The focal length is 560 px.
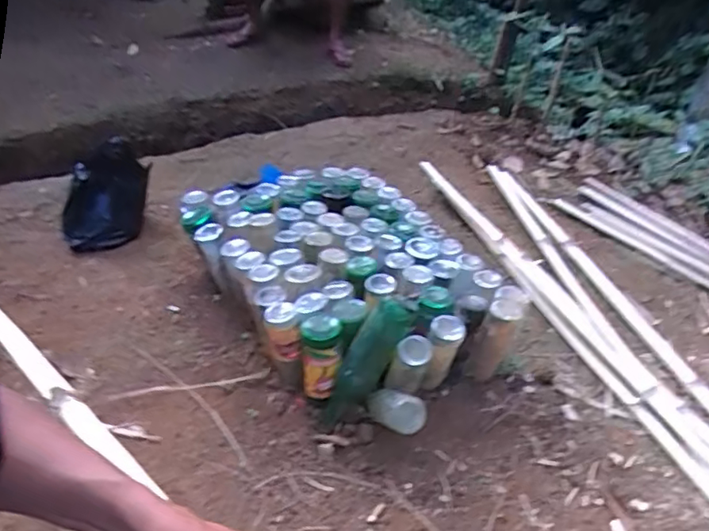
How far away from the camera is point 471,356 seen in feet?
3.600

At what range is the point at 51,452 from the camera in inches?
16.23

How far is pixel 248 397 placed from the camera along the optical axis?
109.9 centimetres

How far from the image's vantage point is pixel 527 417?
3.633 ft

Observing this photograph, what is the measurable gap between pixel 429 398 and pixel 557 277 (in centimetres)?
62.9

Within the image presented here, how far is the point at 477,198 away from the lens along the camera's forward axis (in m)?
1.865

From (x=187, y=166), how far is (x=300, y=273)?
1.165m

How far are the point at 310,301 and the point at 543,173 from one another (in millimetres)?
1396

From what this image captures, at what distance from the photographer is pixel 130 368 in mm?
1180

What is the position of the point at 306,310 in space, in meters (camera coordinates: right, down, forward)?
(-0.089, 0.083, 1.040)

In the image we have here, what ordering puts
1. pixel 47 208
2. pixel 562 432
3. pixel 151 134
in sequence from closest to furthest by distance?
pixel 562 432 < pixel 47 208 < pixel 151 134

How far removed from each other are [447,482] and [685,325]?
831 mm

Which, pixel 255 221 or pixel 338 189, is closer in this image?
pixel 255 221

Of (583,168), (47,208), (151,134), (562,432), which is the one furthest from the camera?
(151,134)

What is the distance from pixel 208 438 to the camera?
1040 millimetres

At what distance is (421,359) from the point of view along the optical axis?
97.5 cm

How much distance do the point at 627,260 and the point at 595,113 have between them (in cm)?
107.0

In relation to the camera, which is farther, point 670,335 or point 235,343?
point 670,335

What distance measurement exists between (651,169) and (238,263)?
4.875ft

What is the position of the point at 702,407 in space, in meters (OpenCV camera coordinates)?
(0.720, 0.295, 1.165)

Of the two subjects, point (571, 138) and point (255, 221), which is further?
point (571, 138)

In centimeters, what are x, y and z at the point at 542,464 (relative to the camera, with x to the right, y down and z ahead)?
(34.3, 36.3, 102.4)

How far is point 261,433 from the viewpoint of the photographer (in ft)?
3.379
